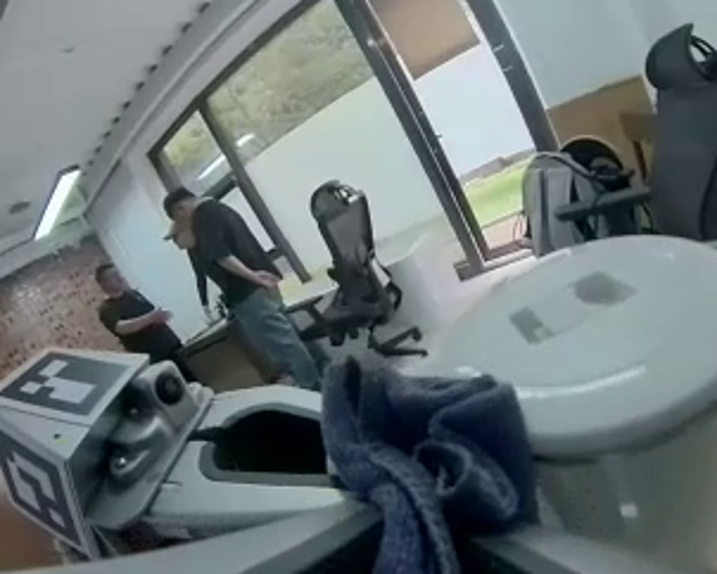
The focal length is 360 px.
Of the two, point (x=381, y=155) and point (x=445, y=501), the farther is point (x=381, y=155).
From the lens, point (x=464, y=88) is about 2.3m away.
As the crow flies, point (x=521, y=122) to point (x=445, y=501) is 2.8m.
Point (x=407, y=257) and point (x=592, y=20) sit about 1.9m from each other.
Between point (x=395, y=195) and point (x=592, y=20), the more distant from the lens is point (x=395, y=195).
The depth at point (x=521, y=122) is 2.3m.
